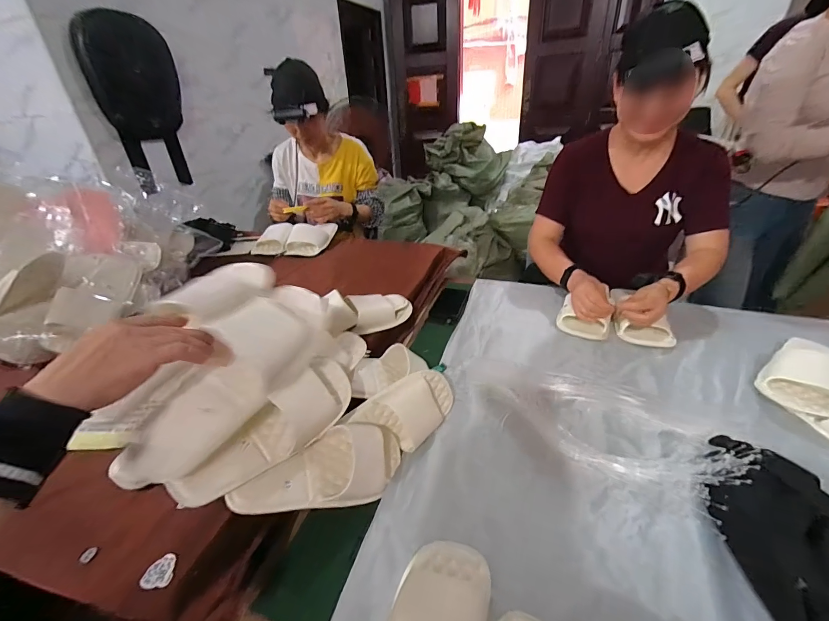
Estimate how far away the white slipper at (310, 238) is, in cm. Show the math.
Edge pixels: (284, 255), (337, 225)
True size parallel to the image plane ~ 19.0 cm
Size in the image = sqrt((337 - 284)**2 + (255 - 225)**2) = 61 px
Focal length ~ 360 px
Depth = focal length * true size / size in the image = 360 * 19.0 / 61 = 112.1 cm
